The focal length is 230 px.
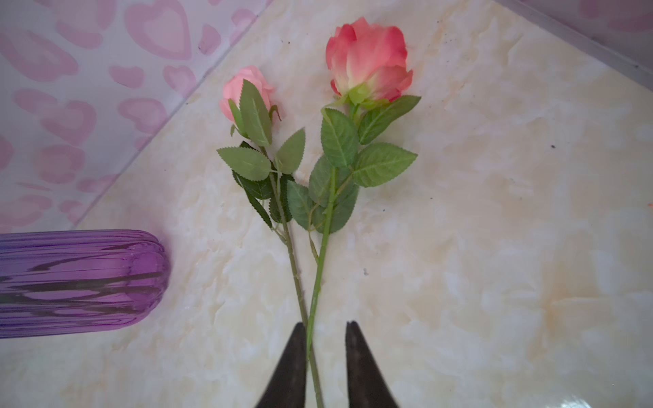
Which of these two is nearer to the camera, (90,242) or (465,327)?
(465,327)

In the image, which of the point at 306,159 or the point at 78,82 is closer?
the point at 306,159

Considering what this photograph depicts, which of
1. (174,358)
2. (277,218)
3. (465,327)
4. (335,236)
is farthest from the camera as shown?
(174,358)

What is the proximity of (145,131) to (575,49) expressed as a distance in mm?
516

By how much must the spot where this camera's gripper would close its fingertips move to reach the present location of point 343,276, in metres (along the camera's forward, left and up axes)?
(0.105, -0.018, -0.008)

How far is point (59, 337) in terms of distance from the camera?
347 mm

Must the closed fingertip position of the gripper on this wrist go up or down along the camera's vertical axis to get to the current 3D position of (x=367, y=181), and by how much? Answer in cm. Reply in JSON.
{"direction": "up", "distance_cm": 6.7}

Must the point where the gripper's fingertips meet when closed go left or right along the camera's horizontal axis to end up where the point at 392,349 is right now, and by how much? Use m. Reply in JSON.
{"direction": "right", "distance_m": 0.053}

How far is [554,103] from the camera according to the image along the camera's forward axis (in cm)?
16.5

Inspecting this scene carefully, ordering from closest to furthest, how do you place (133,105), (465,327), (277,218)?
(465,327)
(277,218)
(133,105)

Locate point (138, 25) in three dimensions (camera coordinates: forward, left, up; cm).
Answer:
(28.2, 22.9, 20.8)

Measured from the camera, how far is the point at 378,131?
182mm

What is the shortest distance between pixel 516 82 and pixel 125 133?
0.50 m

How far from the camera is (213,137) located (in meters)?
0.30

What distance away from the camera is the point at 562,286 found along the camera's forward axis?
5.73 inches

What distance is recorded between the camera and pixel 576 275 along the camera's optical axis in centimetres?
14.4

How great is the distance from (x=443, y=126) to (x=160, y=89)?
1.280 ft

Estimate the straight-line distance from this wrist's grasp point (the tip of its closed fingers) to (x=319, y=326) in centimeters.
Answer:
11.5

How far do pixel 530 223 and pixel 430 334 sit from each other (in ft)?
0.33

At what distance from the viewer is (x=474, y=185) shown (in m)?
0.17

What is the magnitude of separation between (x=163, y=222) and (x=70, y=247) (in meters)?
0.10

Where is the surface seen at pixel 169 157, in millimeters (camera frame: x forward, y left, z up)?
(328, 222, 64)

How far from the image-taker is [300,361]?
0.236 feet

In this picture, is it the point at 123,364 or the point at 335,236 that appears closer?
the point at 335,236

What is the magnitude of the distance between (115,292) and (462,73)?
0.38 meters

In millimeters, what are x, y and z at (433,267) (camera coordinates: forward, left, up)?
(175, -83, -45)

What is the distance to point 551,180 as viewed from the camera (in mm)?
158
